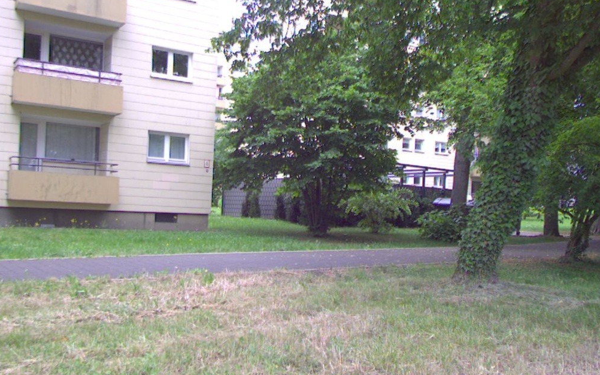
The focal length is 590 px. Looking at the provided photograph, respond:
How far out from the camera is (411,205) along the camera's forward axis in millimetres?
23095

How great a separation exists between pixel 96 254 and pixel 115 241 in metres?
2.43

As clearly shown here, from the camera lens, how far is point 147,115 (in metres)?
18.7

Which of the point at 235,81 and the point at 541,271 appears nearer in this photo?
the point at 541,271

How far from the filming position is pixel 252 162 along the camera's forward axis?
18.4m

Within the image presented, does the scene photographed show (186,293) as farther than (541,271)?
No

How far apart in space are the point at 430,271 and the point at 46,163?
12.5 m

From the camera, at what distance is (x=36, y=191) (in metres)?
16.1

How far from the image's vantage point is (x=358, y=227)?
23.8 meters

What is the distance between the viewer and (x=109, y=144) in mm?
17987

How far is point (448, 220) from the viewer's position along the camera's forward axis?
2016 cm

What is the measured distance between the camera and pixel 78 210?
17.5 metres

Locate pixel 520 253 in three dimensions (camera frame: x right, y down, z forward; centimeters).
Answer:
(554, 161, 1556)

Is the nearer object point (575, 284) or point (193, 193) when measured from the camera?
point (575, 284)

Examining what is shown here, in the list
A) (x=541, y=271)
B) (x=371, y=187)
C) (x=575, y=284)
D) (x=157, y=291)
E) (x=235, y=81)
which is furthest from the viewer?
(x=371, y=187)

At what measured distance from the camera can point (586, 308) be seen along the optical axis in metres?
7.55

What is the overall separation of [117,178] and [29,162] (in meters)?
2.92

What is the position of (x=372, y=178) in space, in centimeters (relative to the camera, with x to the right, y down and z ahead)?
(209, -25, 1779)

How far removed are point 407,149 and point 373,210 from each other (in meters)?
24.1

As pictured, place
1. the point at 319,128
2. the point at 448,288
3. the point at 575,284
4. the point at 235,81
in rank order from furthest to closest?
the point at 319,128
the point at 235,81
the point at 575,284
the point at 448,288

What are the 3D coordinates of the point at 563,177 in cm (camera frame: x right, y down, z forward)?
(488, -17, 1157)

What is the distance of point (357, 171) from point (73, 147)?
895 centimetres

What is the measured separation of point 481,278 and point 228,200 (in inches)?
882
